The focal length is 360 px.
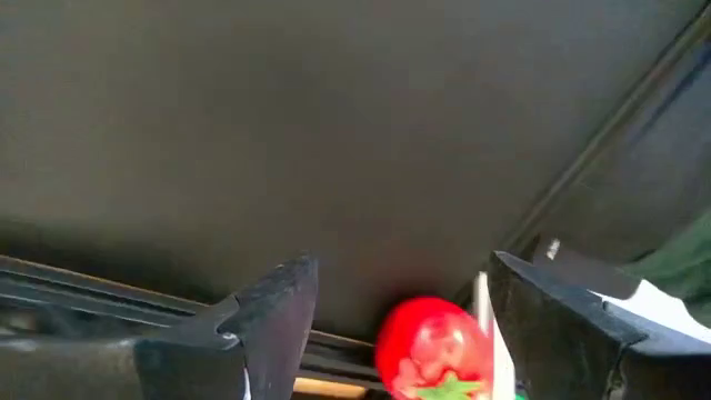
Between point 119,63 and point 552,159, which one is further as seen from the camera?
point 552,159

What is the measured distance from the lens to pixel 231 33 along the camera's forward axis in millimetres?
147

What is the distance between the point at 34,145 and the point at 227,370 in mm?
145

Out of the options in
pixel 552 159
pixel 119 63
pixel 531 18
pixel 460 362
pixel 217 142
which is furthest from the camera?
pixel 552 159

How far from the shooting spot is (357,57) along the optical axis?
16.9 cm

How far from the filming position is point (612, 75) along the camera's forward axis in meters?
0.230

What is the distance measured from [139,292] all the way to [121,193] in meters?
0.056

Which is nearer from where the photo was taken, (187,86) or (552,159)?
(187,86)

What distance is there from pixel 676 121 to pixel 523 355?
307 millimetres

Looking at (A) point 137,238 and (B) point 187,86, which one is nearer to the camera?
(B) point 187,86

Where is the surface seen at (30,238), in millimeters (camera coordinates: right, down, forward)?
(-149, 15, 162)

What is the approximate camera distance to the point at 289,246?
21.3cm

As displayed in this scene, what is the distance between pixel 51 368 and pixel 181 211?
6.11 inches

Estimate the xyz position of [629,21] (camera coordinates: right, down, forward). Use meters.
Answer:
(0.161, -0.109, 0.212)

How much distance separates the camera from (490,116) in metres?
0.214

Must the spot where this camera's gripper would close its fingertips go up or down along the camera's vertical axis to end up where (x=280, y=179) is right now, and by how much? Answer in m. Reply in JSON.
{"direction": "up", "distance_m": 0.032}

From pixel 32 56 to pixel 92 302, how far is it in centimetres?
10.9

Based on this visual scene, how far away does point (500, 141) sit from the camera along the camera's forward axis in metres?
0.227

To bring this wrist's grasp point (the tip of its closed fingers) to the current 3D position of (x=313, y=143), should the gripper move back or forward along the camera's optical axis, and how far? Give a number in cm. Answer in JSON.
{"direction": "forward", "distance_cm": 7.5}

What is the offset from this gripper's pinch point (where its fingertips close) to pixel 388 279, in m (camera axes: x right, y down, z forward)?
(0.011, 0.035, 0.149)

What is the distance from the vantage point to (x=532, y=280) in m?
0.081

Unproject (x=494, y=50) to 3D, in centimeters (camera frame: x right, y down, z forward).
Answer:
(7.3, -8.3, 19.2)

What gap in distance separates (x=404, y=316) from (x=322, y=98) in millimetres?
152

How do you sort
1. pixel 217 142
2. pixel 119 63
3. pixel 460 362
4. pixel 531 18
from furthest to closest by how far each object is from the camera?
pixel 460 362
pixel 531 18
pixel 217 142
pixel 119 63

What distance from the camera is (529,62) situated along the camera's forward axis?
0.203 meters

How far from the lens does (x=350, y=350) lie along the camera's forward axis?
0.269 m

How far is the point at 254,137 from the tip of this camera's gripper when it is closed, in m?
0.101
